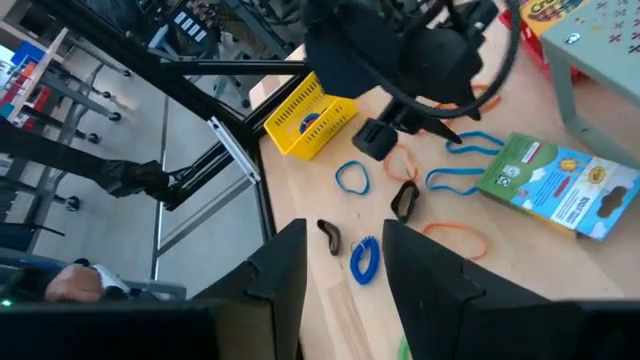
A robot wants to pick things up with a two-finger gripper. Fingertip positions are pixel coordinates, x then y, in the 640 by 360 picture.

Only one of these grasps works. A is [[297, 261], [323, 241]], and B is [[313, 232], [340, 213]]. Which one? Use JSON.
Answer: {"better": "B", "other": "misses"}

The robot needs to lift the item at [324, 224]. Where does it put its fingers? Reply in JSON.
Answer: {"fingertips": [[312, 223], [354, 248]]}

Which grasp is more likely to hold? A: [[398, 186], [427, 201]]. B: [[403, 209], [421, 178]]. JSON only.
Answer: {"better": "A", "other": "finger_hits_object"}

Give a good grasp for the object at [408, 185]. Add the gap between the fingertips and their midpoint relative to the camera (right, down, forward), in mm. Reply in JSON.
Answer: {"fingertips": [[392, 195], [424, 206]], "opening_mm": 48, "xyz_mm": [115, 30, 418]}

